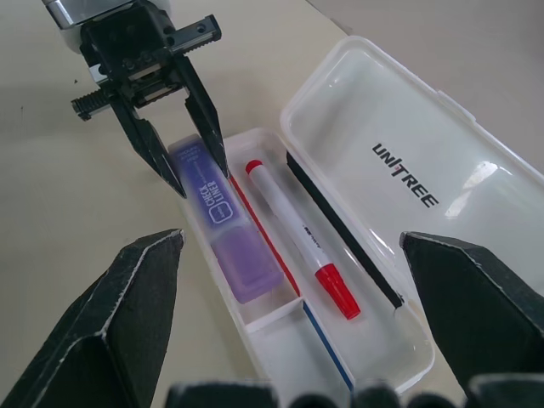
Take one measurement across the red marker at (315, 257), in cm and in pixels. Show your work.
Physical size ~ 12.4 cm
Opposite edges: (250, 162), (355, 315)
Apparent size = sqrt((355 - 250)**2 + (315 - 162)**2) = 186 px
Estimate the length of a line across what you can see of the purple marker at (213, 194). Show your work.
Physical size ~ 10.8 cm
Opposite edges: (186, 139), (263, 293)
Apparent size = sqrt((263 - 186)**2 + (293 - 139)**2) = 172 px
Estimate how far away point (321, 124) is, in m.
0.24
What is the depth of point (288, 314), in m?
0.20
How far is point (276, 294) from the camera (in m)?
0.20
